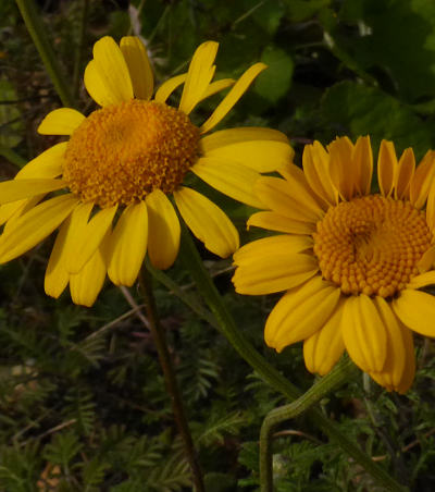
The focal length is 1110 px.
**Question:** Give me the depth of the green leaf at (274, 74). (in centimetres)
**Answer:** The green leaf at (274, 74) has a depth from the camera of 21 cm.

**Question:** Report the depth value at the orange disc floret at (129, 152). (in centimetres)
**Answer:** In this image, the depth of the orange disc floret at (129, 152) is roughly 13 cm.

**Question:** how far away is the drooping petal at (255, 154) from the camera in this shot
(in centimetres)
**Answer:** The drooping petal at (255, 154) appears at a camera distance of 13 cm.

